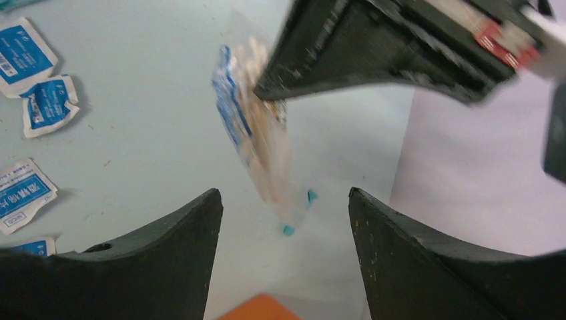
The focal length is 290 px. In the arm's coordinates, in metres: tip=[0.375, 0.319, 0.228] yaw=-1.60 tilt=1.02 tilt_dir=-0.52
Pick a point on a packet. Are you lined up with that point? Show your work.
Packet: pixel (50, 99)
Spot straight below the gripper: (171, 171)
Error right in the image ≈ -0.103 m
Error up in the image ≈ 0.068 m
Image right, in the arm's axes = (cos(yaw), sin(yaw)) = (cos(-1.60), sin(-1.60)) = (-0.029, -1.000)
Image up, in the arm's axes = (-sin(yaw), cos(yaw)) = (1.000, -0.029)
Move = error right × image right + error up × image up = -0.103 × (-0.029, -1.000) + 0.068 × (1.000, -0.029) = (0.071, 0.101) m
New position = tip + move = (0.375, 0.319) + (0.071, 0.101) = (0.446, 0.420) m
Distance to move = √(0.071² + 0.101²) = 0.123 m
Lined up (within 0.02 m)? 0.123 ≥ 0.02, so no
